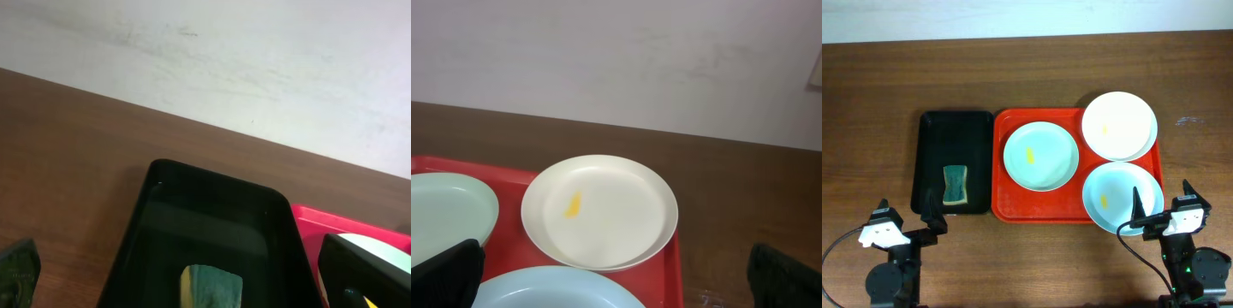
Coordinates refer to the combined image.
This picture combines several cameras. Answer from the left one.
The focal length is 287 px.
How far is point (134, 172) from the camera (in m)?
0.411
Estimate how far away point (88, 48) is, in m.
0.563
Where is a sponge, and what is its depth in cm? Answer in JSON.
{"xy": [209, 286], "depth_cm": 24.7}
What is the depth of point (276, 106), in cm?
59.7
